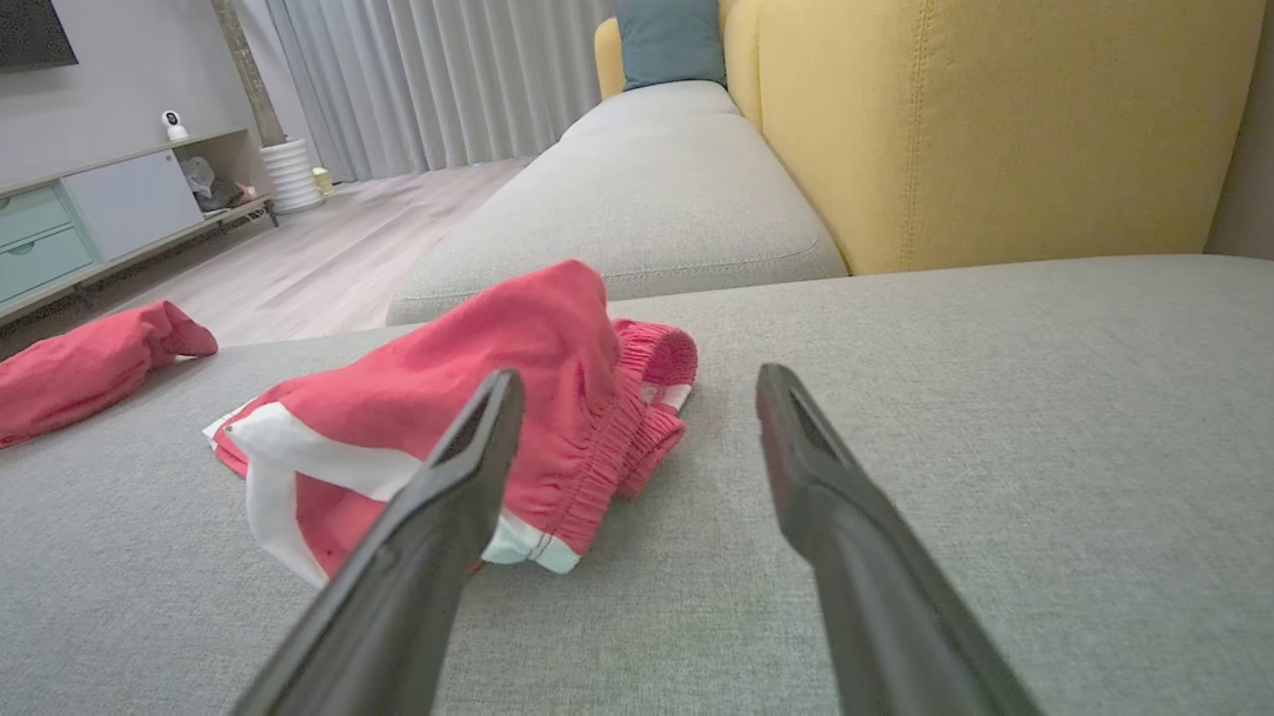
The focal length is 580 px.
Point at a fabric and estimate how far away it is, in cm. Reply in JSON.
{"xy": [5, 402], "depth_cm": 39.7}
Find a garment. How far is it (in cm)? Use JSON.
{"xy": [329, 441], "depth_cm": 20.1}
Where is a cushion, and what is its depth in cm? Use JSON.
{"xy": [669, 18], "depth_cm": 256.9}
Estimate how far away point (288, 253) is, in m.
2.43
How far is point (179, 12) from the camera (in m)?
2.79
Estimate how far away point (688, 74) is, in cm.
258.6
